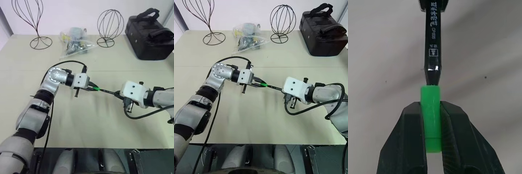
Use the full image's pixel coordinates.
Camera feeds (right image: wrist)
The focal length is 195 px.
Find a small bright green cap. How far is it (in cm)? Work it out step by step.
Position in the image: (431, 119)
Edges: (429, 85), (431, 152)
Span in pixels = sqrt((431 - 429)**2 + (152 - 85)**2) = 67 px
Physical span ~ 3.2 cm
Distance = focal length * physical span / span in pixels = 195 * 3.2 / 67 = 9.3 cm
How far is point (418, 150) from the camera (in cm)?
6.3
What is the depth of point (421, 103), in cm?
9.4
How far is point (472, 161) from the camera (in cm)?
6.0
